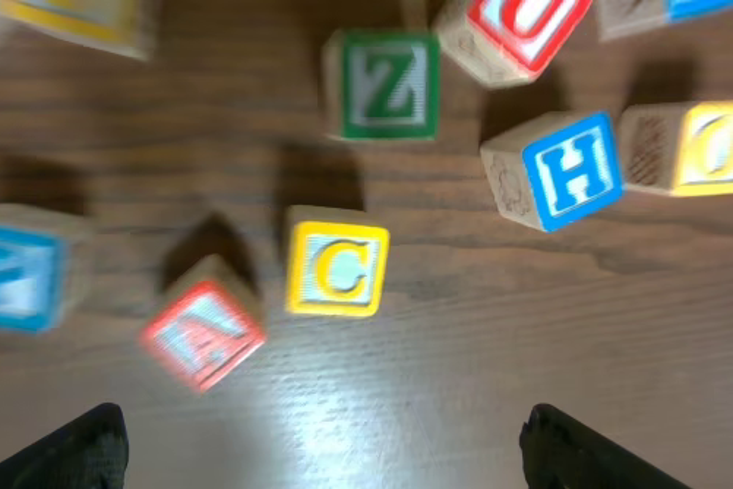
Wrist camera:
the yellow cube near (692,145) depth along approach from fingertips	8.7 centimetres
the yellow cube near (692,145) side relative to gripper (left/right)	right
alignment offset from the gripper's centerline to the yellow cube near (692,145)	12.4 centimetres right and 3.9 centimetres up
